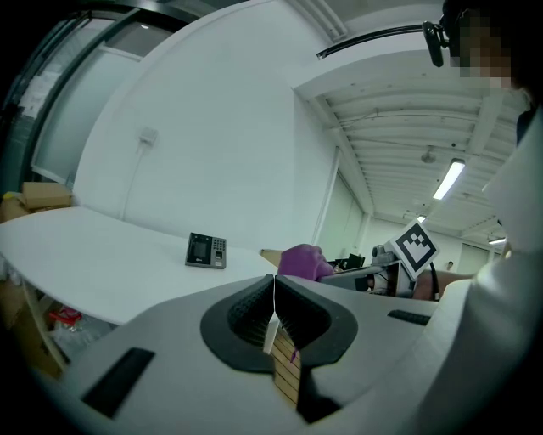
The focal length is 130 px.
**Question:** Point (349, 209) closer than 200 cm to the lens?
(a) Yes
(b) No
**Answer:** (b)

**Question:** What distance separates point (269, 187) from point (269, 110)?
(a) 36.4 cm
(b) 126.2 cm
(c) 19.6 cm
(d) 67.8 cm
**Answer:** (d)

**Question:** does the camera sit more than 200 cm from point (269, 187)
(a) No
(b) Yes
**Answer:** (a)

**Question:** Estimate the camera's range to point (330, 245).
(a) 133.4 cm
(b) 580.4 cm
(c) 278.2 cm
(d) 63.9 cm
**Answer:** (c)

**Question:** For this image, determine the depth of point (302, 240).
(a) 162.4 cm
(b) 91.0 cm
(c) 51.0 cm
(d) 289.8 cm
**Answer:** (a)

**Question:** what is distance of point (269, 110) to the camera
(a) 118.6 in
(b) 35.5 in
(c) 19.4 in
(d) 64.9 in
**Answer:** (b)

